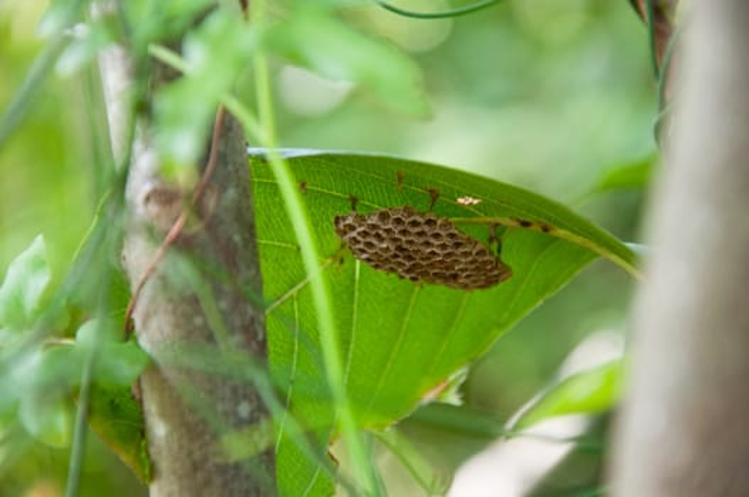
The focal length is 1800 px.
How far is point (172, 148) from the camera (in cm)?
52.1
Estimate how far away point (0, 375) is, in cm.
69.1
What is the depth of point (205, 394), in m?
0.749
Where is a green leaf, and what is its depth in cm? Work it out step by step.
Location: (350, 58)
Opposite edges: (277, 24), (428, 104)
Size in pixels = √((428 - 277)² + (104 - 24)²) = 171 px
Real size ≈ 5.0 cm
Distance from the camera = focal length × real size / size in pixels = 1800 × 5.0 / 171 = 52.6 cm
